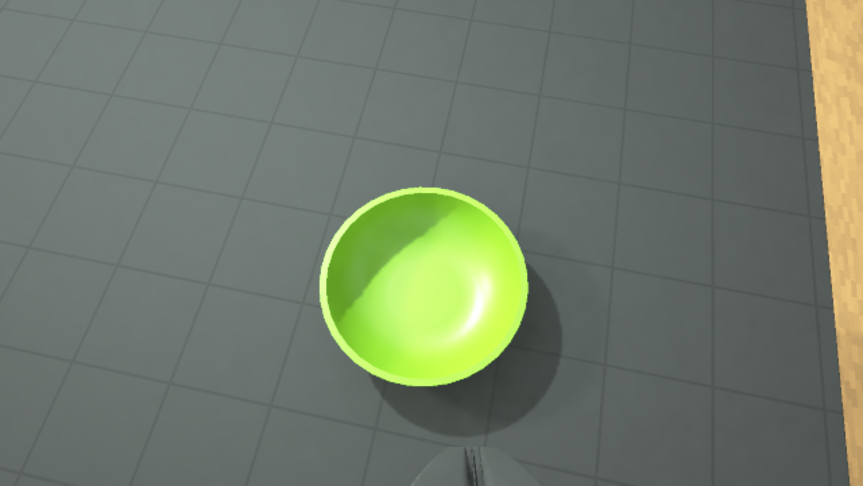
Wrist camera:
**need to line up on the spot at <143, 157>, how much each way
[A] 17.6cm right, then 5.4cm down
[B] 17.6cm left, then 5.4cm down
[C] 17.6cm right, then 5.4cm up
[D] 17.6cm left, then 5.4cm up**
[D]

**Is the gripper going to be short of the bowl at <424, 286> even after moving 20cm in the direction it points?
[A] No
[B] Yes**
[A]

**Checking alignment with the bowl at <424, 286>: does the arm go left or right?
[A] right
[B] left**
[B]

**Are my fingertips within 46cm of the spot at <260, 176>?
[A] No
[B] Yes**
[B]

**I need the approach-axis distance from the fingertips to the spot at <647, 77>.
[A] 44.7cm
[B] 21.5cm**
[B]

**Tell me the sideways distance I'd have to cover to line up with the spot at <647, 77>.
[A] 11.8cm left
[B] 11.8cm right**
[B]

